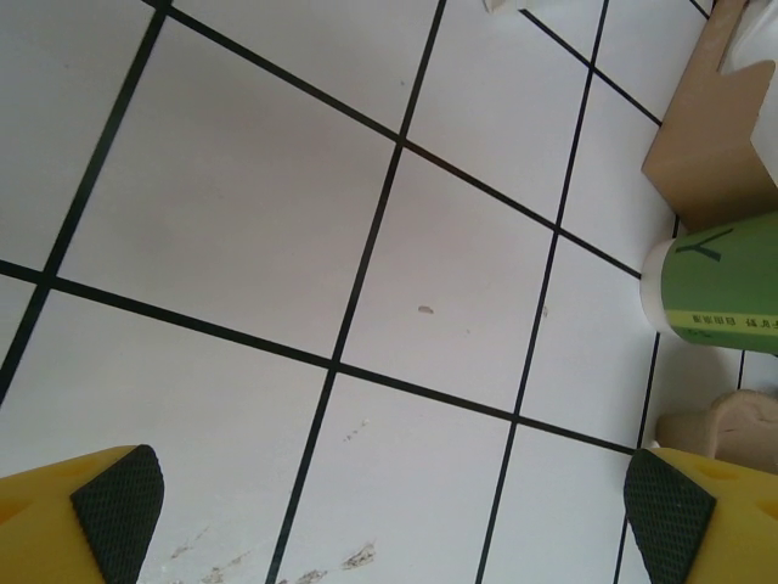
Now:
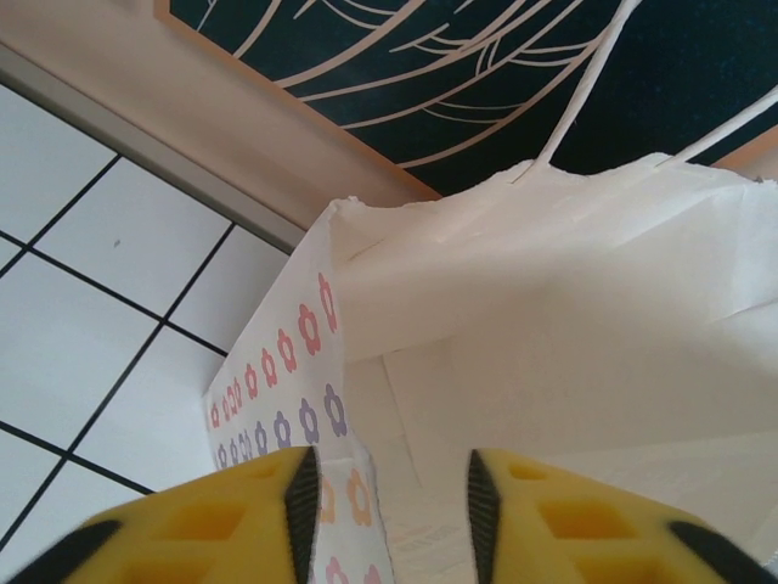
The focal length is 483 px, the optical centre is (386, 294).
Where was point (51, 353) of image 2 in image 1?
out of view
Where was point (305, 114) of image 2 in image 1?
out of view
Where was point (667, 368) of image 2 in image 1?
out of view
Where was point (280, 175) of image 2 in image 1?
out of view
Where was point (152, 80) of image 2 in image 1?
out of view
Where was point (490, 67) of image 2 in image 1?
out of view
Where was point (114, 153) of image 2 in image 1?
out of view
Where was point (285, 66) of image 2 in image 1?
out of view
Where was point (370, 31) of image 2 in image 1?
out of view
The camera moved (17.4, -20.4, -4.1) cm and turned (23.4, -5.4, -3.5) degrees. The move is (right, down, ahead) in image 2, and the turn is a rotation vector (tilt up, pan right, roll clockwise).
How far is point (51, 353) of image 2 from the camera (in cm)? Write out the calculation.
Same point in image 1: out of view, so can't triangulate
Depth ≈ 30.5 cm
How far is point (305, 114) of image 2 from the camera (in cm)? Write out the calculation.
Same point in image 1: out of view, so can't triangulate
Depth ≈ 32.8 cm
